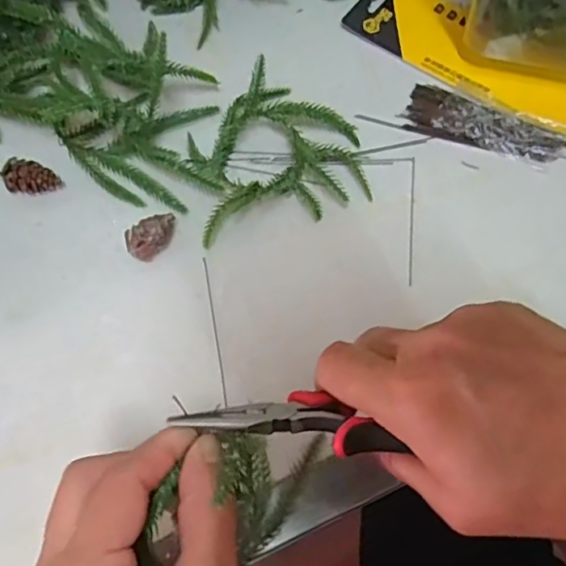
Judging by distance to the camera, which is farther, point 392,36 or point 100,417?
point 392,36

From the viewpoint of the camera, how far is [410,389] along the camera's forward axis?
7.83 inches

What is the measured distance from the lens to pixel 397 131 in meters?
0.421

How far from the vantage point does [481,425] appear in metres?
0.190

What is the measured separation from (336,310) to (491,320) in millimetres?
152

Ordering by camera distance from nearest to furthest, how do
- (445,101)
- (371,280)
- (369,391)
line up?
(369,391), (371,280), (445,101)

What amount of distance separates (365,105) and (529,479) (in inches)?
12.33

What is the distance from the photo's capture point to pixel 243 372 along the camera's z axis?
34.4cm

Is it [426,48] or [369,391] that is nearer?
[369,391]

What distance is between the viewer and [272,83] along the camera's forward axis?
0.440 m

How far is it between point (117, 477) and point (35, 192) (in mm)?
236

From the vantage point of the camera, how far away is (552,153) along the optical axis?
1.355 feet

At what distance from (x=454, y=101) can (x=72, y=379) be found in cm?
32.4

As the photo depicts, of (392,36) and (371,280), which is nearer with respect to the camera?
(371,280)

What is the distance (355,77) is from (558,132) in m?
0.151

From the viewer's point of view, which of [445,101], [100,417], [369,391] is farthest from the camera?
[445,101]

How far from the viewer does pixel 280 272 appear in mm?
371

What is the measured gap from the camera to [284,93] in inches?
16.95

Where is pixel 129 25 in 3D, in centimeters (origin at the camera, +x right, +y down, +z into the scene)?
(-12.0, -20.2, 45.4)

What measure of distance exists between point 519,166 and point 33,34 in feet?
1.187

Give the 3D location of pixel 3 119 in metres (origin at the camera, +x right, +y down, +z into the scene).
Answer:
(-0.199, -0.117, 0.413)

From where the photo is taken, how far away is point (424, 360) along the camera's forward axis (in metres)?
0.204

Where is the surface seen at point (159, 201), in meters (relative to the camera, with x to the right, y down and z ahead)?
(-0.083, -0.055, 0.388)
